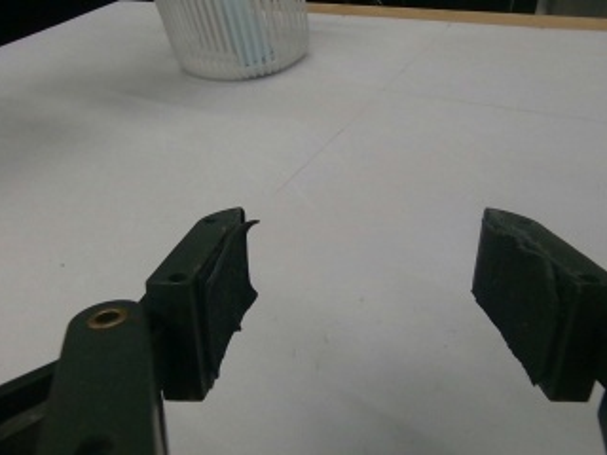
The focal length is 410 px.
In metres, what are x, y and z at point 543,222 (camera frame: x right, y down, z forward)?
(0.111, -0.002, 0.184)

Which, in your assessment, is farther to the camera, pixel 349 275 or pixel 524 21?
pixel 524 21

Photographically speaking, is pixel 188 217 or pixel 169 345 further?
pixel 188 217

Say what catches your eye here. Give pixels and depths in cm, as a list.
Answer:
- basket (234, 38): 31.6 cm

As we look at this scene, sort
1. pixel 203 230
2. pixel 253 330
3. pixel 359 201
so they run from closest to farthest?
pixel 203 230, pixel 253 330, pixel 359 201

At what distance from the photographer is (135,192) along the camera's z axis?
25.2cm

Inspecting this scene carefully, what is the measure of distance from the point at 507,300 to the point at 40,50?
1.896 feet

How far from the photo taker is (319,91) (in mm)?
312

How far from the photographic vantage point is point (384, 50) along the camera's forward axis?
1.162 ft

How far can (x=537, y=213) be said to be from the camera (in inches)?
7.41

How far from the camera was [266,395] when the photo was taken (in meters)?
0.147

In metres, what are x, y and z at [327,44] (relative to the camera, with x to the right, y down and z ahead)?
(0.022, -0.170, 0.380)

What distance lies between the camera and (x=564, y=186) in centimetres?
19.9

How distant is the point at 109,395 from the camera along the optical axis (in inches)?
2.06

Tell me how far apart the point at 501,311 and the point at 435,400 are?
0.199 ft

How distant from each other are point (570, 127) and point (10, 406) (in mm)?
276

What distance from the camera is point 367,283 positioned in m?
0.175

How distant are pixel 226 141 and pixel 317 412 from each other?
193 millimetres
